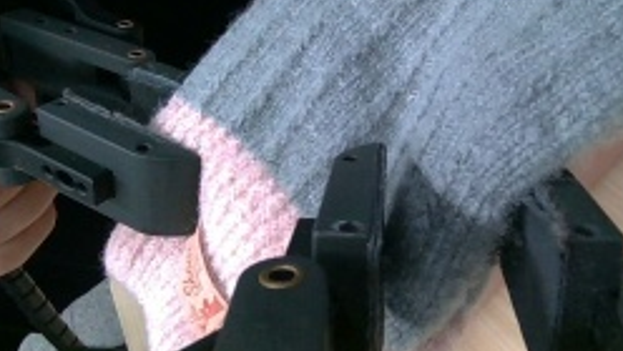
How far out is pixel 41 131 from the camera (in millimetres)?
134

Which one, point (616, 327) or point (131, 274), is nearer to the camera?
point (616, 327)

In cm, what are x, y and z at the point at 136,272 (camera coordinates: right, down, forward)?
(-4.3, 2.4, 14.6)

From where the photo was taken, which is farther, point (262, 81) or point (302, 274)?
point (262, 81)

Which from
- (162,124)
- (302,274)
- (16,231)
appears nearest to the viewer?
(302,274)

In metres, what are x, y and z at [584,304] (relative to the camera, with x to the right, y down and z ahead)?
(0.036, 0.017, 0.069)

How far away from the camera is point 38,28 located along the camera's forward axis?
17.1 centimetres

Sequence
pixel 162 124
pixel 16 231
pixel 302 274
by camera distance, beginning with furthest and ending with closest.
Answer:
pixel 16 231
pixel 162 124
pixel 302 274

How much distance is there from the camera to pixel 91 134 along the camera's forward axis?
0.127m

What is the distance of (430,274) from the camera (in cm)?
9.3

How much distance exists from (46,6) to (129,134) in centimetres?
8.8

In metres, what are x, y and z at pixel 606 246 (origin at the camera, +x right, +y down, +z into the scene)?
(0.038, 0.009, 0.066)

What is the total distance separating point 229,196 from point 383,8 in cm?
5.6

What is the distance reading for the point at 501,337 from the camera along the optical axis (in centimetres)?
24.4

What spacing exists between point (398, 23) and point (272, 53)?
1.55 inches

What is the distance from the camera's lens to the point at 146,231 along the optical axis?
0.436ft

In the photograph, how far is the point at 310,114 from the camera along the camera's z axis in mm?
132

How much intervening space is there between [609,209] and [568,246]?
19.6 centimetres

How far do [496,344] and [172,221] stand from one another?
6.90 inches

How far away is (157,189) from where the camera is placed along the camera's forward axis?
12.6cm

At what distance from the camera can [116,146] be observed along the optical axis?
0.410 feet

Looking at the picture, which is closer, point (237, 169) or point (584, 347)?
point (584, 347)

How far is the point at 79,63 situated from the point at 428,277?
130mm
